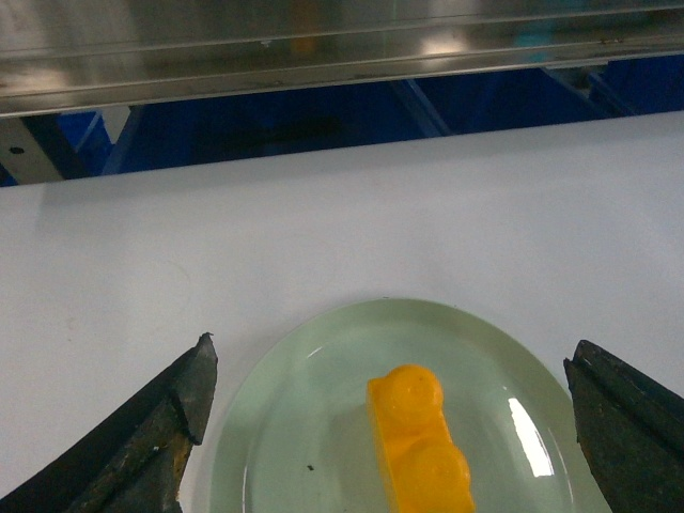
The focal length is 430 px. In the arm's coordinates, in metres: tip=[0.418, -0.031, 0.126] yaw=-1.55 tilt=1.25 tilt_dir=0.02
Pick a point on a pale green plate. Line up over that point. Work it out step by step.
Pale green plate: pixel (289, 429)
Where the gripper would land: (375, 479)
Offset right in the image ≈ -0.042 m
Offset up in the image ≈ 0.032 m
Image right, in the arm's axes = (cos(yaw), sin(yaw)) = (cos(-1.55), sin(-1.55)) = (0.021, -1.000)
Image up, in the arm's axes = (-sin(yaw), cos(yaw)) = (1.000, 0.021)
Move = offset right × image right + offset up × image up = -0.042 × (0.021, -1.000) + 0.032 × (1.000, 0.021) = (0.031, 0.043) m
Goal = tip + move = (0.418, -0.031) + (0.031, 0.043) = (0.449, 0.012) m
Distance to move = √(0.031² + 0.043²) = 0.053 m
Lined up to begin with (within 0.02 m)? 0.053 ≥ 0.02, so no
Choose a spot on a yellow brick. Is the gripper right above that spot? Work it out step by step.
Yellow brick: pixel (419, 449)
Where the gripper would land: (375, 479)
Offset right in the image ≈ 0.017 m
Offset up in the image ≈ 0.007 m
Image right, in the arm's axes = (cos(yaw), sin(yaw)) = (cos(-1.55), sin(-1.55)) = (0.021, -1.000)
Image up, in the arm's axes = (-sin(yaw), cos(yaw)) = (1.000, 0.021)
Move = offset right × image right + offset up × image up = 0.017 × (0.021, -1.000) + 0.007 × (1.000, 0.021) = (0.007, -0.017) m
Goal = tip + move = (0.418, -0.031) + (0.007, -0.017) = (0.425, -0.048) m
Distance to move = √(0.007² + (-0.017)²) = 0.018 m
Lined up (within 0.02 m)? 0.018 < 0.02, so yes
